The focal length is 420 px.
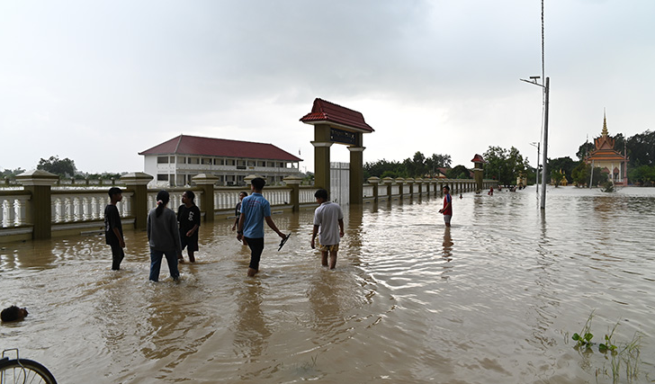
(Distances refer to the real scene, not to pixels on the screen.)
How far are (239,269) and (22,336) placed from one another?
3646mm

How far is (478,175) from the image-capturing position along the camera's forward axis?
199 ft

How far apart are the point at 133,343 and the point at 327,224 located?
386 centimetres

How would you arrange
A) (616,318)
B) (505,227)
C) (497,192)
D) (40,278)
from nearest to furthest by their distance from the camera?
(616,318) → (40,278) → (505,227) → (497,192)

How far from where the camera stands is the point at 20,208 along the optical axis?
10617 millimetres

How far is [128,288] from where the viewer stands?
20.9 feet

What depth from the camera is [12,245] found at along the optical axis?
32.9ft

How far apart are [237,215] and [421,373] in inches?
301

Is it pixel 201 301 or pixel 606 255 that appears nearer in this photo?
pixel 201 301

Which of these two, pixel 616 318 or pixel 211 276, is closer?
pixel 616 318

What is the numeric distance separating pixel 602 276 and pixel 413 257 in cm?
338

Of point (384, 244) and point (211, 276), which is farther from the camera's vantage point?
point (384, 244)

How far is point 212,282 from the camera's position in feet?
22.2

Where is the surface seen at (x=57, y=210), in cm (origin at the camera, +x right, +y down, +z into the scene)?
(-751, 52, 1167)

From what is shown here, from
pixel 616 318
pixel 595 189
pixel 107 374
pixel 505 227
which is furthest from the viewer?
pixel 595 189

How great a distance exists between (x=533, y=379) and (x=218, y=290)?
14.3 ft

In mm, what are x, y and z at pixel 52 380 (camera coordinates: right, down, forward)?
(-1776, 1221, 2717)

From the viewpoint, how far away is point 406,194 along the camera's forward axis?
36766 millimetres

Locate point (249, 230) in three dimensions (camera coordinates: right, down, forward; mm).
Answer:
(-1289, 641, 6964)

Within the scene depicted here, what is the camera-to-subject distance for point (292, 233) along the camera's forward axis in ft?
42.7

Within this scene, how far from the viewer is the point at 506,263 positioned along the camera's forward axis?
8411mm

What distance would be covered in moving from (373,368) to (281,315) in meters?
1.71

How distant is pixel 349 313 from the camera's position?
537cm
